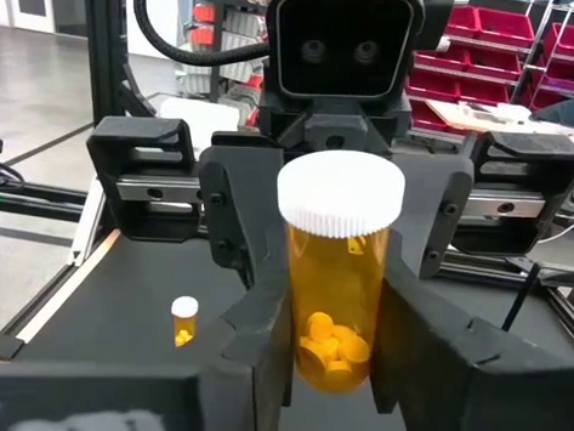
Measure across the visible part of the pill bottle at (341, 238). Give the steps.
True span ≈ 6.1 cm
Opposite edges: (341, 151), (341, 392)
Span in the image = 392 − 151 = 241 px
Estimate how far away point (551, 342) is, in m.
0.543
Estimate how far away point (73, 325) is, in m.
0.447
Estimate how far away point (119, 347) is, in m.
0.430
